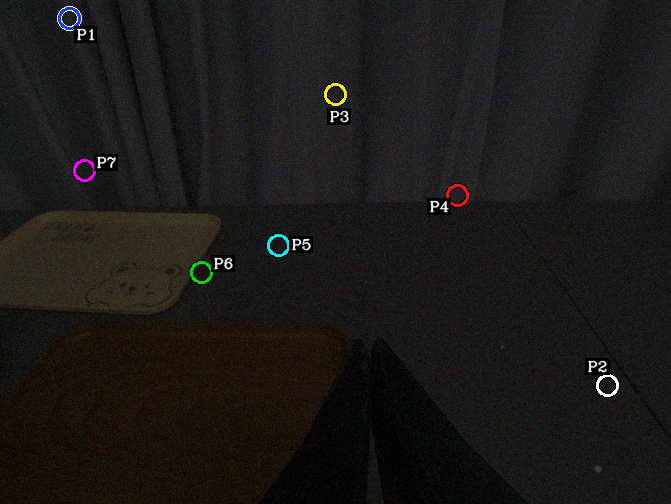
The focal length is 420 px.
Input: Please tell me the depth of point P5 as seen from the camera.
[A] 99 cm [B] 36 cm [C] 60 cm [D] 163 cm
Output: [C] 60 cm
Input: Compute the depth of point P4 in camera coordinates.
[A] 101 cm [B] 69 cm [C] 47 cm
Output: [B] 69 cm
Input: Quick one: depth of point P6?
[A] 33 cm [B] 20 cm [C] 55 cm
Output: [C] 55 cm
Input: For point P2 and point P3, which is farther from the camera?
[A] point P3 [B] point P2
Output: [A] point P3
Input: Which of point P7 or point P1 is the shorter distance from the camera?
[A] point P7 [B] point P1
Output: [B] point P1
